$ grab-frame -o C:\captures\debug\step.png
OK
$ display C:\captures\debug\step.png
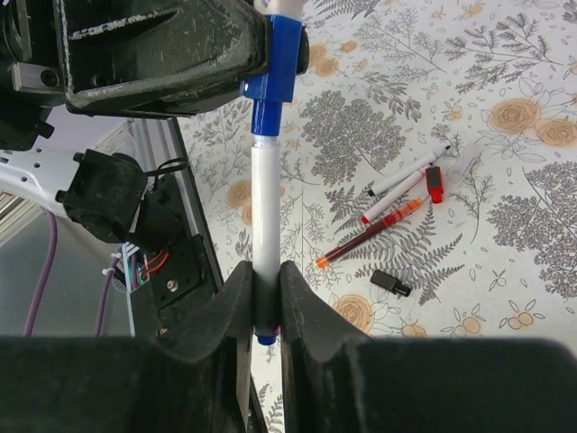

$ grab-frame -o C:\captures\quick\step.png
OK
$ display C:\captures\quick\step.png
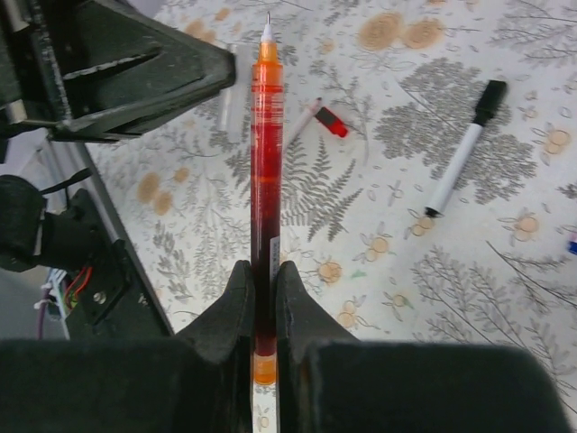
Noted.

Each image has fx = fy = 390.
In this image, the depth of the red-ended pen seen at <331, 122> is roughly 34 centimetres.
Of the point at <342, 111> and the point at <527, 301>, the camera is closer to the point at <527, 301>.
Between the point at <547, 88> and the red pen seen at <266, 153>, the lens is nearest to the red pen seen at <266, 153>.
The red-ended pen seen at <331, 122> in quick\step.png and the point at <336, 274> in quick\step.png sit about 13 centimetres from each other.
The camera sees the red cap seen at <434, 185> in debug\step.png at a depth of 36 centimetres.
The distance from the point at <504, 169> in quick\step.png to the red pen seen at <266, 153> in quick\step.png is 21 centimetres.
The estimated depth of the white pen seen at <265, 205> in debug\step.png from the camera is 12 centimetres.
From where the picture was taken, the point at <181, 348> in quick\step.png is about 3 centimetres away.
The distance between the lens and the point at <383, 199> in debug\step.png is 38 centimetres.
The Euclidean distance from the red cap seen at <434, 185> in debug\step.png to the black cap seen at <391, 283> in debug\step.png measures 10 centimetres.
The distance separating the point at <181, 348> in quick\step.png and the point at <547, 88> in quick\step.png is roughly 31 centimetres.
